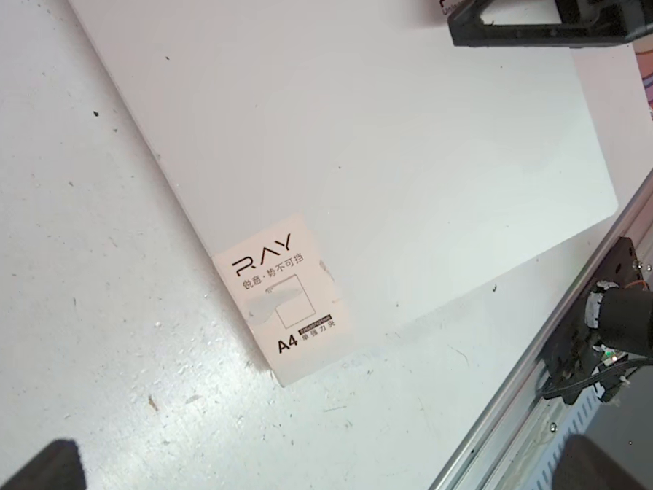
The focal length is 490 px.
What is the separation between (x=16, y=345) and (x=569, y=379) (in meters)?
0.489

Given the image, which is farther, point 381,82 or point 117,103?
point 381,82

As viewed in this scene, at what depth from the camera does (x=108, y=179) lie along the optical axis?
262 mm

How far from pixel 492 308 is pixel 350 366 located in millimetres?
168

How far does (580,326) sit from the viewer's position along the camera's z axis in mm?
534

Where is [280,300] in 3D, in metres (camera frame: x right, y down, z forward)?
(-0.030, 0.031, 0.316)

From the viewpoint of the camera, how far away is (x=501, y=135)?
32.9 centimetres

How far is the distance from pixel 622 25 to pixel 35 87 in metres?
0.294

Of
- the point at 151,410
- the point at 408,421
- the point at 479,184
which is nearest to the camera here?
the point at 151,410

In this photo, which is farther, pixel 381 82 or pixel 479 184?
pixel 479 184

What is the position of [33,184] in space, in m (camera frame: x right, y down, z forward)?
(-0.150, -0.029, 0.243)

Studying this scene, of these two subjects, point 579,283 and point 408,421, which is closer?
point 408,421

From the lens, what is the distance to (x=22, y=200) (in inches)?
9.48

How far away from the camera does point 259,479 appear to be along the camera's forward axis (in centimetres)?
33.2

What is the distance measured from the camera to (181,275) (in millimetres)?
289

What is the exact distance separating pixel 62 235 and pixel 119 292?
4.2cm

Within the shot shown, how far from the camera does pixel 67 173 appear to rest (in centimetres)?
25.1

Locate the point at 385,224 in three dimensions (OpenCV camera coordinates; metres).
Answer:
(0.038, -0.014, 0.324)

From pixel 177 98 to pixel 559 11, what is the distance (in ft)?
0.692

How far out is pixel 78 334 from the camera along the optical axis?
10.28 inches

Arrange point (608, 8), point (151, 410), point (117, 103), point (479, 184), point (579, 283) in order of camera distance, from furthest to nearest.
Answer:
point (579, 283) > point (479, 184) > point (151, 410) > point (117, 103) > point (608, 8)

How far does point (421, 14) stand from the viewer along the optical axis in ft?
0.946
